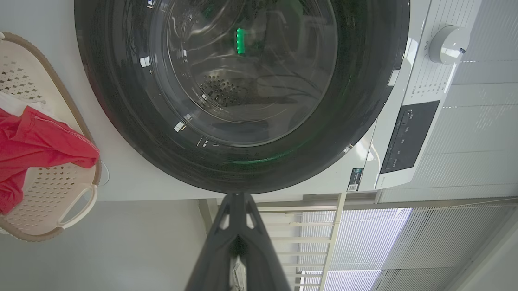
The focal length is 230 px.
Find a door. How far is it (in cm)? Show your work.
Position in the image: (126, 116)
Opposite edges: (96, 96), (387, 96)
Size in the image = 387 - 96 = 291 px
Physical size ≈ 45.6 cm
Distance from the camera = focal length · physical size / size in the image = 230 · 45.6 / 291 = 36.0 cm
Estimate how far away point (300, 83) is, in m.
0.388
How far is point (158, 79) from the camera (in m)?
0.398
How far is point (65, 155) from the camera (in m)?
0.397
